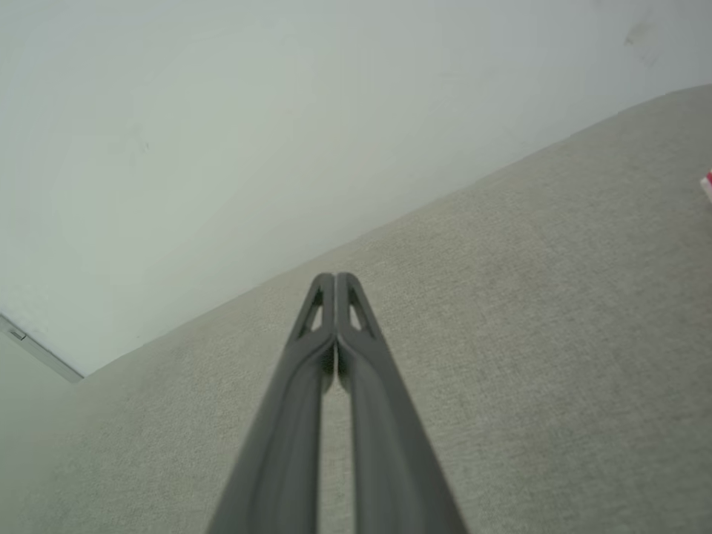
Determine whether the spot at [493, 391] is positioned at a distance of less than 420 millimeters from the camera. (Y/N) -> Y
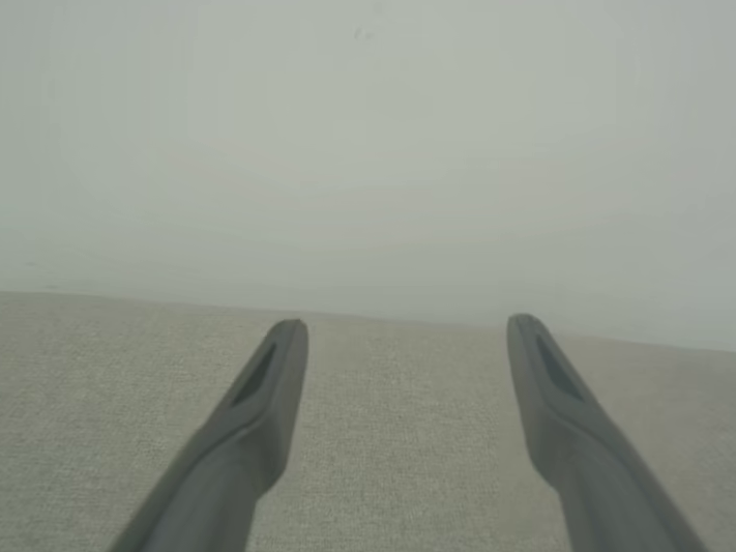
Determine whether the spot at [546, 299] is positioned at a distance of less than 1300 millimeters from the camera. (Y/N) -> Y
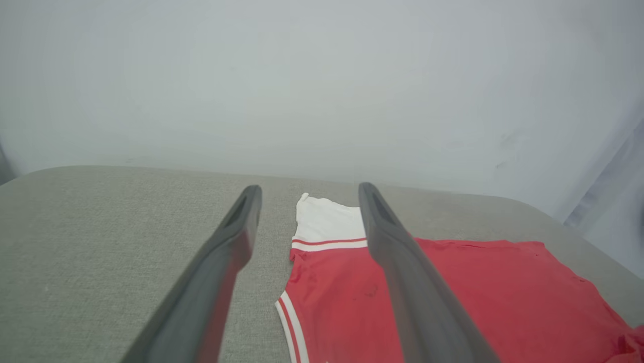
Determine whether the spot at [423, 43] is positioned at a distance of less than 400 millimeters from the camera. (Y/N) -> N
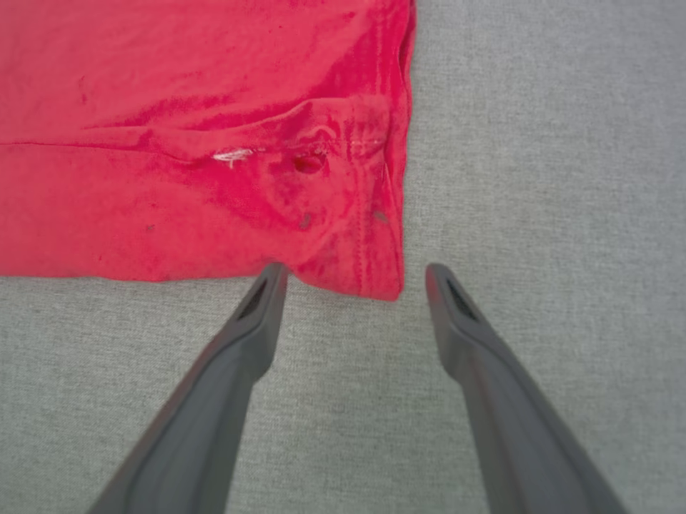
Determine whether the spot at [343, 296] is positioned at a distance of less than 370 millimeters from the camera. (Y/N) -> Y
